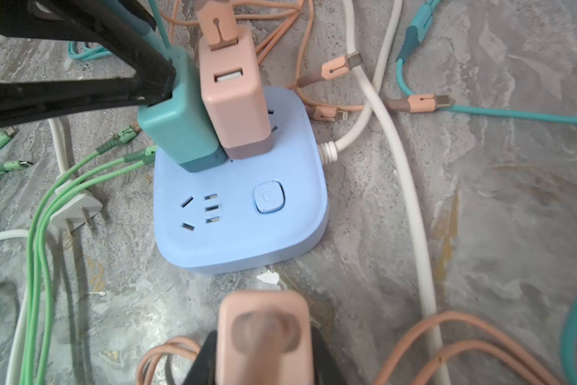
Relative to the jaws, the side-to-side position of the blue socket at [243, 223] is 0.2 inches to the left.
Distance from the fingertips to the pink plug at [267, 313]: 1.1 inches.
Right now, the teal plug at [180, 122] is 3.4 inches from the gripper tips.
From the hand camera's perspective, the blue socket at [243, 223] is offset from the gripper centerline by 0.5 inches up.
Looking down the gripper's axis, the fingertips are behind the blue socket at [243, 223] by 2.0 inches.
